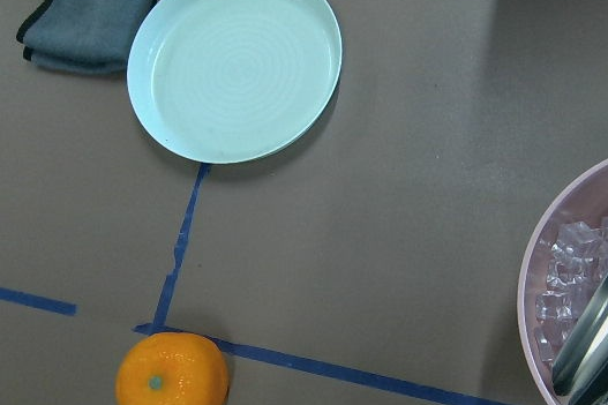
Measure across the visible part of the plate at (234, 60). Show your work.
Physical span: about 18.4 cm
Edges: (128, 68), (339, 68)
Span in the image = 339 - 128 = 211 px
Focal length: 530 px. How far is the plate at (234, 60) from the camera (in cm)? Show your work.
Distance = focal length * physical span / span in the image = 530 * 18.4 / 211 = 46.2 cm
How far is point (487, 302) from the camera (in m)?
0.40
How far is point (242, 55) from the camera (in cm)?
46.6
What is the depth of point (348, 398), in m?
0.39
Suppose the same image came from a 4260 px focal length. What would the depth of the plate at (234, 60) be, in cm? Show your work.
Distance = focal length * physical span / span in the image = 4260 * 18.4 / 211 = 371.5 cm
